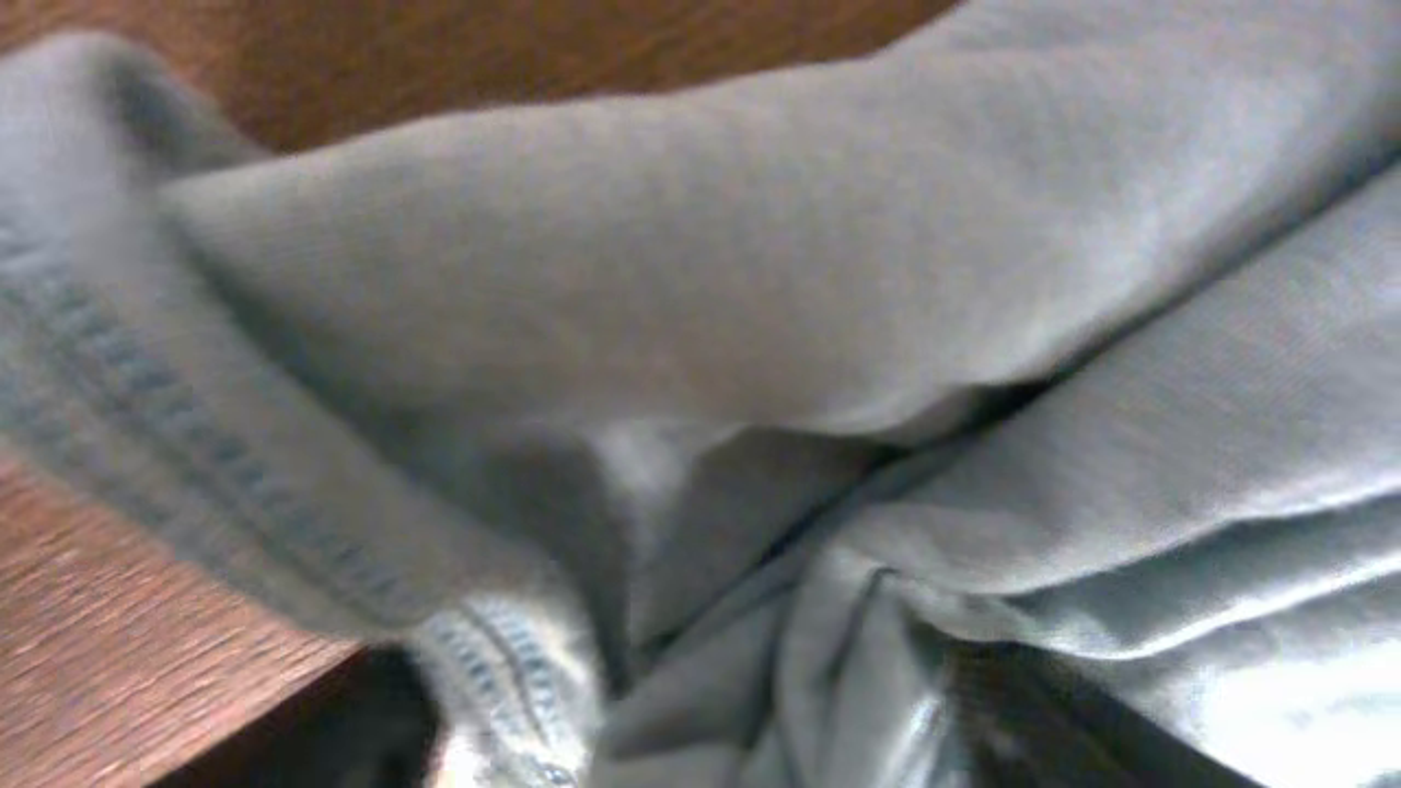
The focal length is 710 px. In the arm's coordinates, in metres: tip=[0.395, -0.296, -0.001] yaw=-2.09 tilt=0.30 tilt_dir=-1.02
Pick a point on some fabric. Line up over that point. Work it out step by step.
Fabric: pixel (708, 401)
Going straight down, the gripper lands at: (696, 647)
Gap right in the image: about -0.001 m
Gap up in the image: about 0.035 m
Image right, in the arm's axes = (cos(yaw), sin(yaw)) = (cos(-2.09), sin(-2.09)) = (-0.496, -0.868)
Image up, in the arm's axes = (-sin(yaw), cos(yaw)) = (0.868, -0.496)
Move = gap right * image right + gap up * image up = -0.001 * (-0.496, -0.868) + 0.035 * (0.868, -0.496) = (0.031, -0.016) m
Target = tip + move = (0.395, -0.296) + (0.031, -0.016) = (0.426, -0.312) m
Length of the move = sqrt(0.031^2 + (-0.016)^2) = 0.035 m
Lined up already (within 0.02 m)? 0.035 >= 0.02, so no
